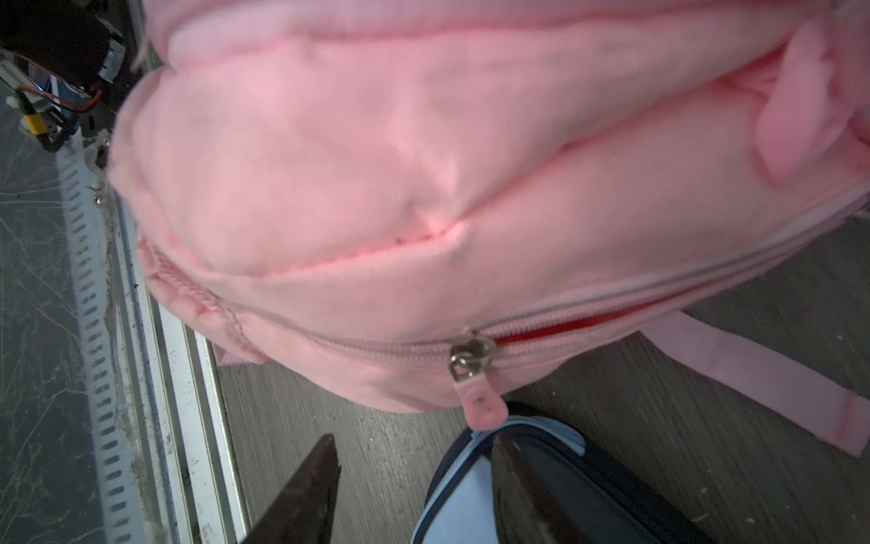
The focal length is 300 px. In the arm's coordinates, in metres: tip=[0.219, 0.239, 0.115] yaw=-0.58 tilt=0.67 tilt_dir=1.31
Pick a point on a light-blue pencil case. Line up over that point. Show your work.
Light-blue pencil case: pixel (470, 499)
Where the gripper would land: (453, 386)
Offset right in the image ≈ 0.012 m
Offset up in the image ≈ -0.041 m
Image right, in the arm's axes = (cos(yaw), sin(yaw)) = (cos(-0.58), sin(-0.58)) = (0.836, -0.548)
Image up, in the arm's axes = (-sin(yaw), cos(yaw)) = (0.548, 0.836)
Move = offset right × image right + offset up × image up = 0.012 × (0.836, -0.548) + (-0.041) × (0.548, 0.836) = (-0.012, -0.041) m
Goal = tip + move = (0.219, 0.239) + (-0.012, -0.041) = (0.207, 0.198) m
Length of the move = √((-0.012)² + (-0.041)²) = 0.043 m
Lined up to begin with (within 0.02 m)? 0.043 ≥ 0.02, so no
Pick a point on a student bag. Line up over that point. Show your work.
Student bag: pixel (377, 164)
Where the gripper would land: (453, 386)
Offset right in the image ≈ 0.003 m
Offset up in the image ≈ 0.064 m
Image right, in the arm's axes = (cos(yaw), sin(yaw)) = (cos(-0.58), sin(-0.58)) = (0.836, -0.548)
Image up, in the arm's axes = (-sin(yaw), cos(yaw)) = (0.548, 0.836)
Move = offset right × image right + offset up × image up = 0.003 × (0.836, -0.548) + 0.064 × (0.548, 0.836) = (0.038, 0.052) m
Goal = tip + move = (0.219, 0.239) + (0.038, 0.052) = (0.257, 0.291) m
Length of the move = √(0.038² + 0.052²) = 0.064 m
Lined up to begin with (within 0.02 m)? 0.064 ≥ 0.02, so no
